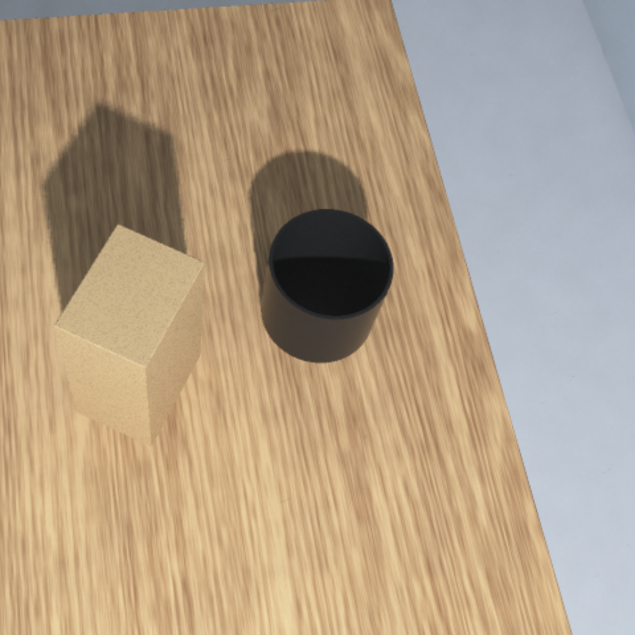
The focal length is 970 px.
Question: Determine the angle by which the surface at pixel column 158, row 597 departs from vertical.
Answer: ~90°

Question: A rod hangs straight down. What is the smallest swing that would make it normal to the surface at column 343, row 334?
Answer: ~90°

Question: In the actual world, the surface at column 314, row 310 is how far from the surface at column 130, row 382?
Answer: ~24.2 centimetres

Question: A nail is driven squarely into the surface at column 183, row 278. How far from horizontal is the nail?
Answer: ~90°

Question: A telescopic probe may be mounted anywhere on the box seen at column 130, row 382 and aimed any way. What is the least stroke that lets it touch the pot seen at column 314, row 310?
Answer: ~6.6 centimetres

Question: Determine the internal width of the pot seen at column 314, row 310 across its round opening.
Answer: ~10.0 centimetres

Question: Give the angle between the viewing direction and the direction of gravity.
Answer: ~27°

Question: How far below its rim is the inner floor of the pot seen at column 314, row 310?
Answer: ~9.1 centimetres

